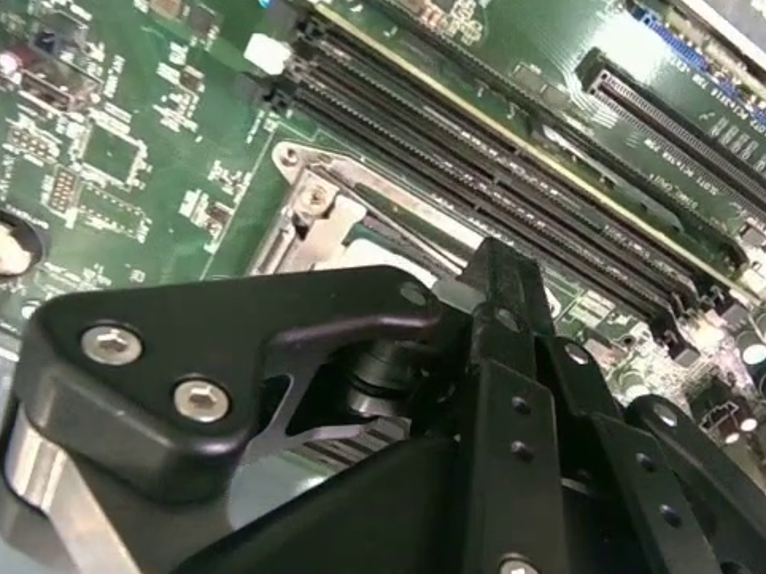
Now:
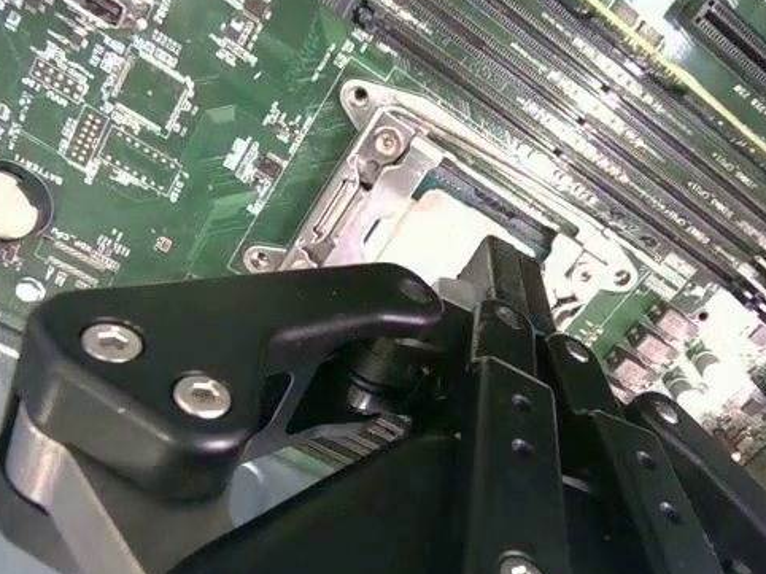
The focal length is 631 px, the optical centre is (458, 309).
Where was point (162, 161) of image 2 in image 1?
[128, 209]
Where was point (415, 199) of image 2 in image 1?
[345, 246]
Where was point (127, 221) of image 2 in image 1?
[106, 258]
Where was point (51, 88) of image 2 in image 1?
[28, 151]
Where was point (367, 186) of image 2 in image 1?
[302, 235]
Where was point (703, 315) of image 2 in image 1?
[628, 340]
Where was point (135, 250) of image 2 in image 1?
[115, 280]
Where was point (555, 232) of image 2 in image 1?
hidden
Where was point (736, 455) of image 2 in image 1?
hidden
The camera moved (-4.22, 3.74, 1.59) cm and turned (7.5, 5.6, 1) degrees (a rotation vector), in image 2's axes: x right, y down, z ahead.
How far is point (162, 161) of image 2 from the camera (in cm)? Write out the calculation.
In image 1: (128, 209)
Lens distortion: small
Corrected for the turn = (128, 209) rotated by (-7.5, -5.6, -1) degrees = (48, 296)
Disparity in y = 296 − 161 = 135 px
Pixels from centre = 296 − 309 = -13 px
Depth = (focal length × move down − pixels from centre × move ahead) / disparity = (631 × 3.74 − (-13) × 1.59) / 135 = (2359.94 − (-20.67)) / 135 = 2380.61 / 135 = 17.6 cm
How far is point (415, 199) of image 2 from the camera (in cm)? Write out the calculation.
In image 1: (345, 246)
Lens distortion: small
Corrected for the turn = (345, 246) rotated by (-7.5, -5.6, -1) degrees = (280, 331)
Disparity in x = 280 − 415 = -135 px
Pixels from centre = 280 − 458 = -178 px
Depth = (focal length × move right − pixels from centre × move ahead) / disparity = (631 × (-4.22) − (-178) × 1.59) / (-135) = (-2662.82 − (-283.02)) / (-135) = -2379.8 / (-135) = 17.6 cm
